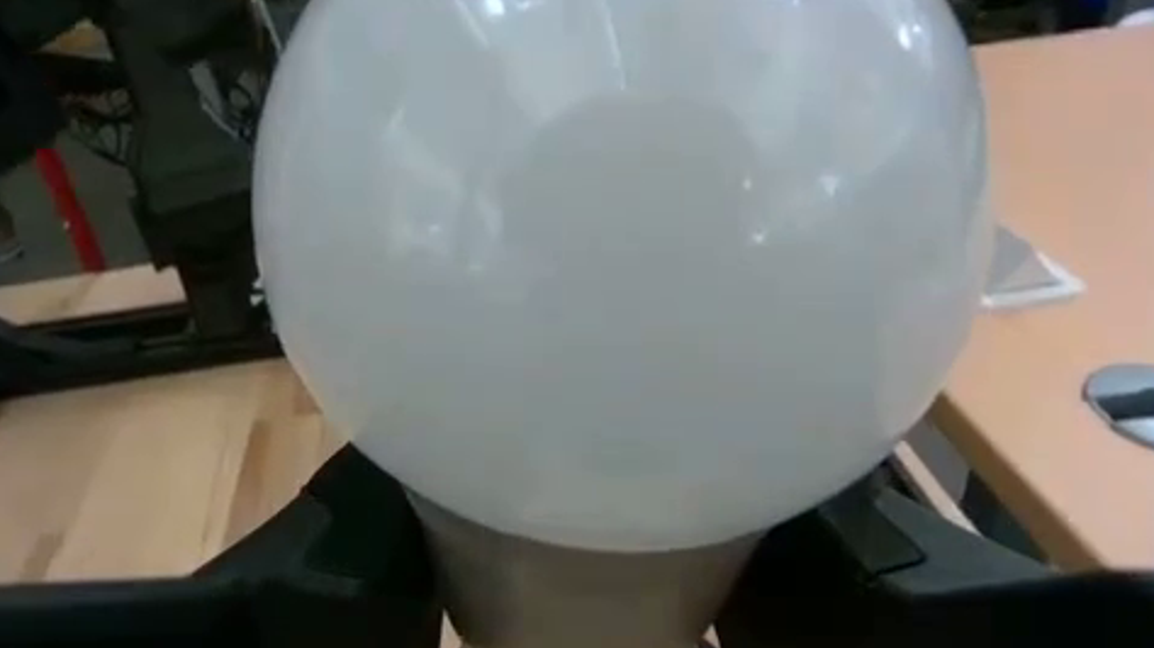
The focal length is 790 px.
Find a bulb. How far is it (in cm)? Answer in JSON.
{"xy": [624, 174], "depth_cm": 5.2}
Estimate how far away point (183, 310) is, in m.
0.590
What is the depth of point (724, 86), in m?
0.052
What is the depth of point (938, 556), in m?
0.063
